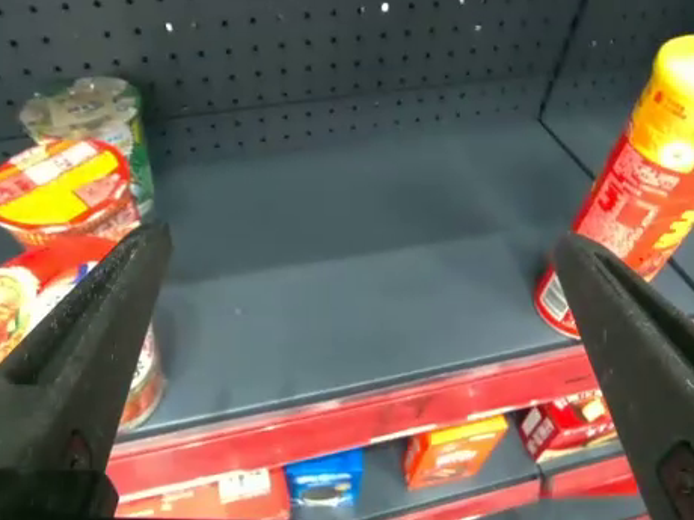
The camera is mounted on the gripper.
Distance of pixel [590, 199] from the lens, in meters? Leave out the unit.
0.340
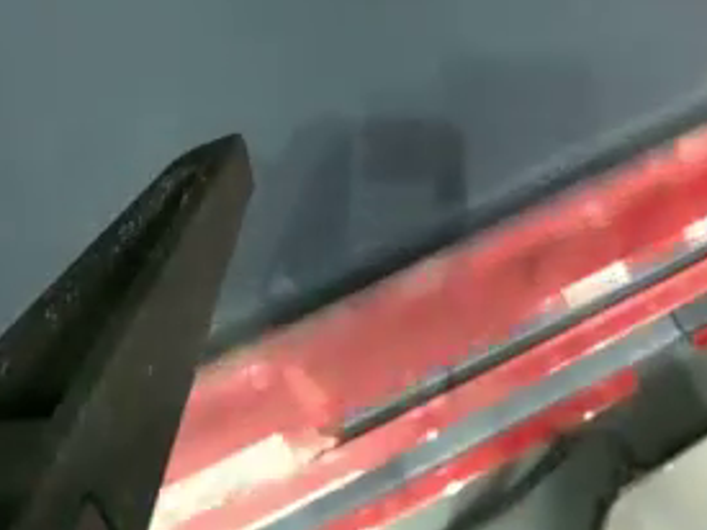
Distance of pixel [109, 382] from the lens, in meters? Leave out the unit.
0.094
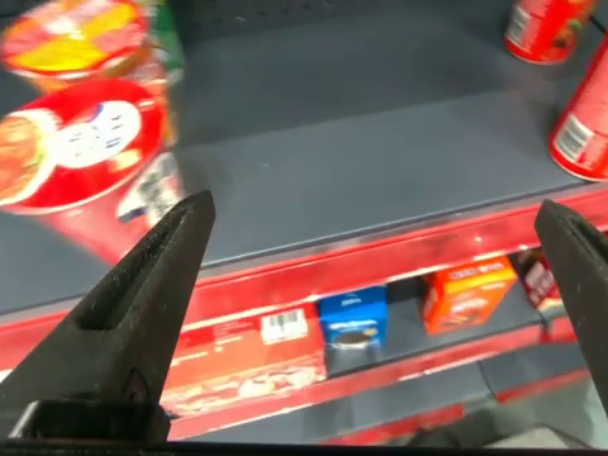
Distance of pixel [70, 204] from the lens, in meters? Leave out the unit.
0.201
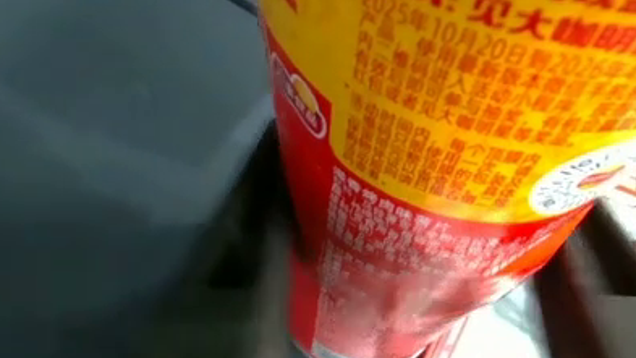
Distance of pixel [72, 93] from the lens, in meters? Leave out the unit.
0.254
